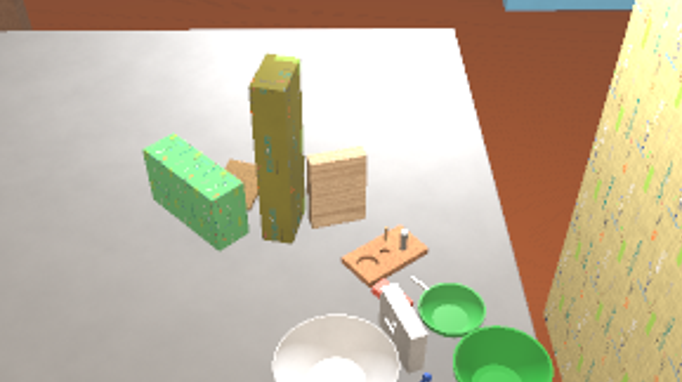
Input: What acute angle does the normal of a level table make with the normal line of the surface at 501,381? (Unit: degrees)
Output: Around 1 degree
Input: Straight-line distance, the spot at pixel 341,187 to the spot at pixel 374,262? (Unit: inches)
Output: Around 4 inches
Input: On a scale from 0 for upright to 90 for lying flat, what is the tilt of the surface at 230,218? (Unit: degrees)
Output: Around 0 degrees
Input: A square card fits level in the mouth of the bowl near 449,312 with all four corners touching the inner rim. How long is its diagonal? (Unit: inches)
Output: Around 3 inches
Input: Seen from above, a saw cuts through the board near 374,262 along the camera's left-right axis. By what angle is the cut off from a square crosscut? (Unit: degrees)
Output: Around 52 degrees
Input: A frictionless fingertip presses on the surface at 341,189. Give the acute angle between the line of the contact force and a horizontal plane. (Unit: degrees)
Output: Around 0 degrees
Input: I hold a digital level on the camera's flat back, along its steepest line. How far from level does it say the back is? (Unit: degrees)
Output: Around 49 degrees
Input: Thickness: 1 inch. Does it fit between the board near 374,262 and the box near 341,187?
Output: Yes
